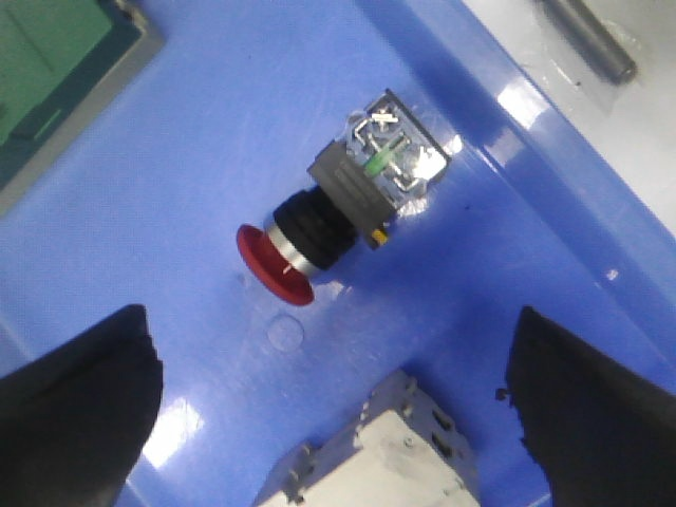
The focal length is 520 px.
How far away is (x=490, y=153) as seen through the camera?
193mm

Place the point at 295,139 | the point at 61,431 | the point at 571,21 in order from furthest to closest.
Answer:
the point at 295,139 → the point at 571,21 → the point at 61,431

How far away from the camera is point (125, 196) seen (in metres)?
0.232

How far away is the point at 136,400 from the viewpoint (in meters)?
0.091

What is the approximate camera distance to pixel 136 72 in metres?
0.223

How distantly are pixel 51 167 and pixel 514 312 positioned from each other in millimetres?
210

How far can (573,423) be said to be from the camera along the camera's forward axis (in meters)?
0.082

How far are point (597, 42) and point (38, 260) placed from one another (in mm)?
252

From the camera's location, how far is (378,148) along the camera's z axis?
0.577 feet

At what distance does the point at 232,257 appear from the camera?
223 millimetres

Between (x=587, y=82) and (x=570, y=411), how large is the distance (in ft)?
0.482

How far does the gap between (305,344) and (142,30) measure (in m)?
0.143

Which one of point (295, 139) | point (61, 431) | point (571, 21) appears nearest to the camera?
point (61, 431)

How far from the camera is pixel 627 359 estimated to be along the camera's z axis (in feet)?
0.632

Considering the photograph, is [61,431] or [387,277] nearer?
[61,431]

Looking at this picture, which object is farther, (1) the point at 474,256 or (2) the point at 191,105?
(2) the point at 191,105

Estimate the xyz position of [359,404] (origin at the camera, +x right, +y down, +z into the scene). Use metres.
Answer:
(0.008, 0.071, 0.212)

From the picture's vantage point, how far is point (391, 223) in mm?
206

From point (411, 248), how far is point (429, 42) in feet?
0.251

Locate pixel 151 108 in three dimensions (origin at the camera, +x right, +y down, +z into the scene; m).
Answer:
(-0.081, -0.053, 0.225)

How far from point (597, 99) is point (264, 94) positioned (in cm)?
12.7

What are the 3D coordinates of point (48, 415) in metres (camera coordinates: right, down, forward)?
(-0.038, 0.024, 0.068)

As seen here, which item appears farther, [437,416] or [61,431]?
[437,416]
